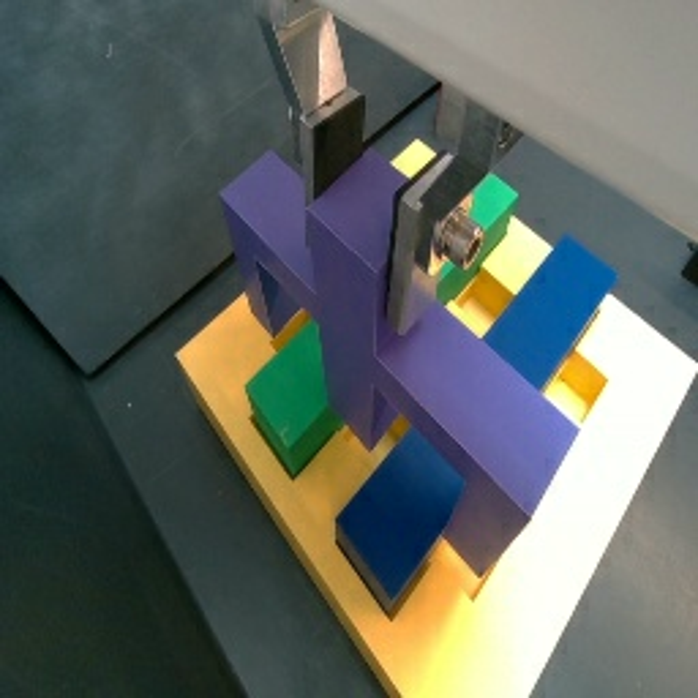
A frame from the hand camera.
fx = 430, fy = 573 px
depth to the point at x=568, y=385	11.0 inches
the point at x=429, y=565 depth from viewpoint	8.4 inches
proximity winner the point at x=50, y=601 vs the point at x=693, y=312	The point at x=50, y=601
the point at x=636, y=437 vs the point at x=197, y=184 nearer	The point at x=636, y=437
